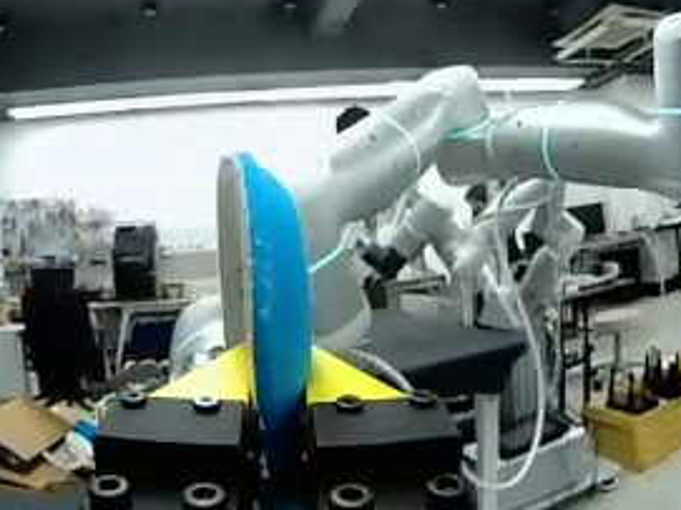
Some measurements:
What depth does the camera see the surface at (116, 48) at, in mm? Approx. 4135 mm.
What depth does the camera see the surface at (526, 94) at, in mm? Approx. 5806 mm.
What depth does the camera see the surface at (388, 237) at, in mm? Approx. 1519 mm.
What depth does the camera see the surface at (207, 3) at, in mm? Approx. 4181 mm.
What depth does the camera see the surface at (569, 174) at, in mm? Approx. 575 mm.
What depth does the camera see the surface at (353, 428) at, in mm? Approx. 87 mm.
